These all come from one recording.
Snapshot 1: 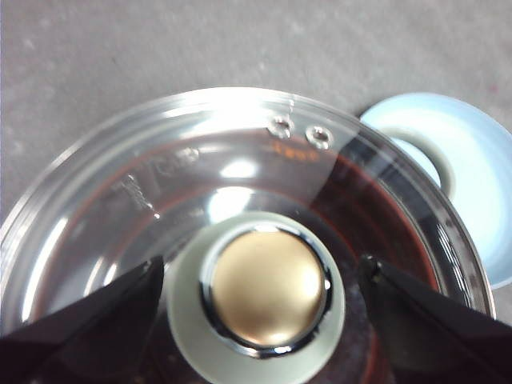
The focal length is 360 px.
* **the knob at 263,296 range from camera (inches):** 4.4
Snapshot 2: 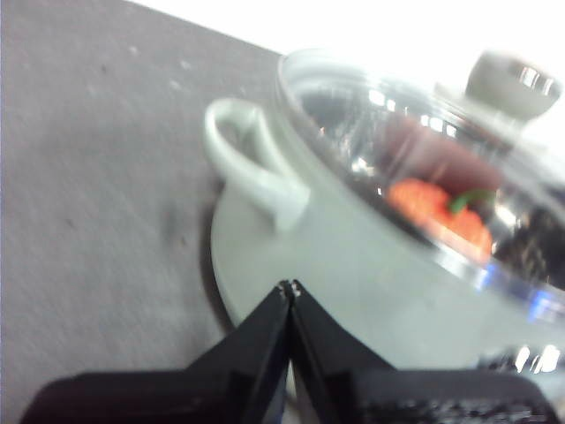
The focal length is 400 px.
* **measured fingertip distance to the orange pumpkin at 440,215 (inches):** 8.5
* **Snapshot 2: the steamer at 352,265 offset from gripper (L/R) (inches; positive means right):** +1.1
